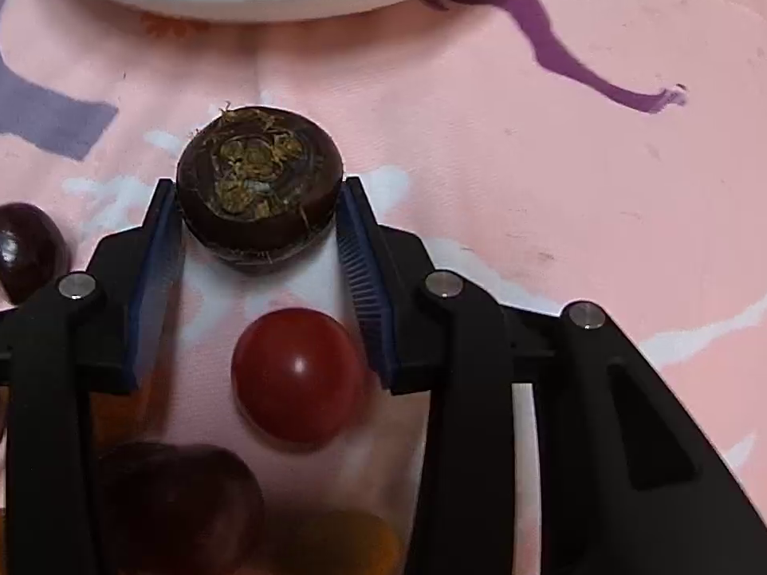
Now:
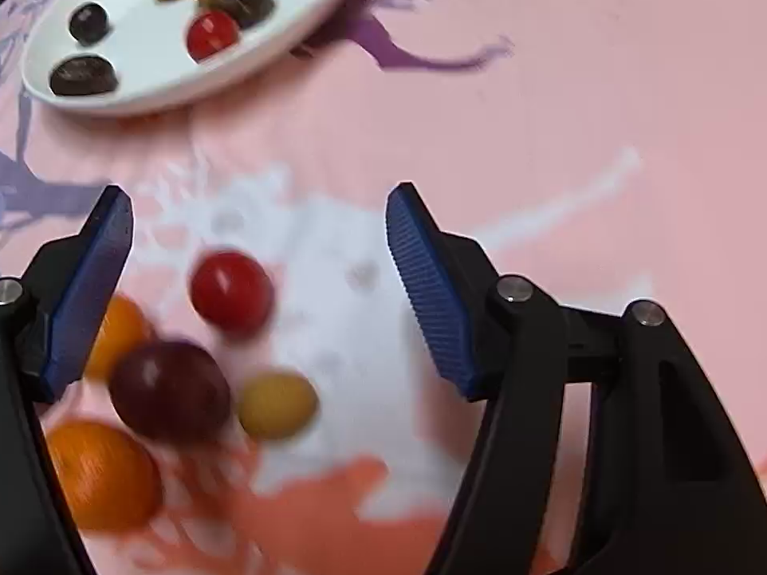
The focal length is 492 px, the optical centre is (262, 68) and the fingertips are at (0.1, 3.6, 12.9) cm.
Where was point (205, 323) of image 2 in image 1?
[248, 420]
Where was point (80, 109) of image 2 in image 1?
out of view
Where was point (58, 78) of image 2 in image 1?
out of view
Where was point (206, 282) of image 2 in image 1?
[269, 365]
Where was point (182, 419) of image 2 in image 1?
[199, 564]
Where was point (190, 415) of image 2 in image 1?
[210, 559]
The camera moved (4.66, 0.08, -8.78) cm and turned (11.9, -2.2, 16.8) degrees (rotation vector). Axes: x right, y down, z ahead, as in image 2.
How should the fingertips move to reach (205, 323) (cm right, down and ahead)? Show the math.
Same point in image 1: (248, 420)
Lens distortion: too large to triangulate
Estimated depth: about 15.9 cm
Right of the camera: about -2.1 cm
Down from the camera: about 9.1 cm
From the fingertips = (right, down, depth) - fingertips = (-2.1, 9.1, 15.9) - (0.1, 3.6, 12.9) = (-2.2, 5.5, 3.0) cm
Would closing now pinch that exact spot? no
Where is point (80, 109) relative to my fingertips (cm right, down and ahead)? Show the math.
Same point in image 1: out of view, so can't triangulate
Estimated depth: about 24.6 cm
Right of the camera: about -9.6 cm
Down from the camera: about 2.1 cm
From the fingertips = (right, down, depth) - fingertips = (-9.6, 2.1, 24.6) - (0.1, 3.6, 12.9) = (-9.7, -1.5, 11.7) cm
Would closing now pinch that exact spot? no
